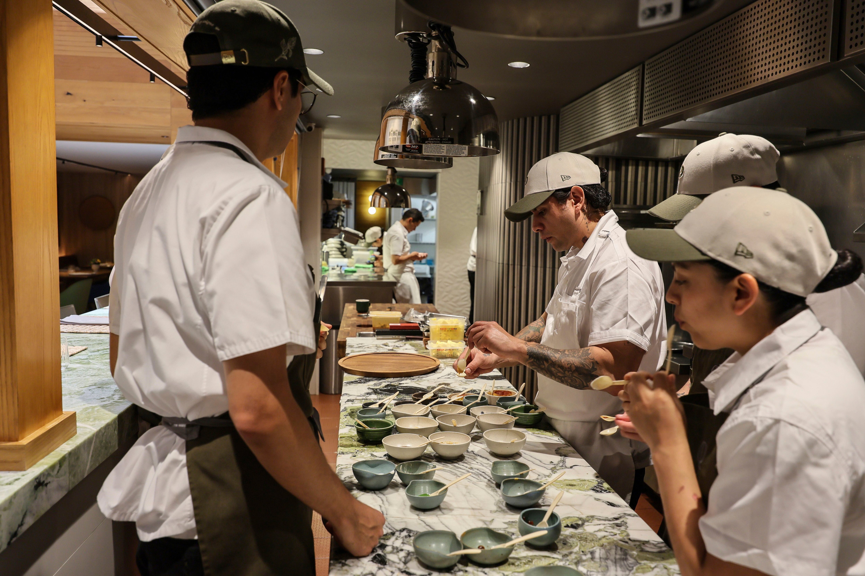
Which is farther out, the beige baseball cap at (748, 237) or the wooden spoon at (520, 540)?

wooden spoon

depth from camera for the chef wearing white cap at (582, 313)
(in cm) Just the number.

187.2

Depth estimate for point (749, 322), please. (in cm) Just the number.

103.7

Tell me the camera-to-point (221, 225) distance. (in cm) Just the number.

103.6

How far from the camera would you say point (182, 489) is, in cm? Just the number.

110.4

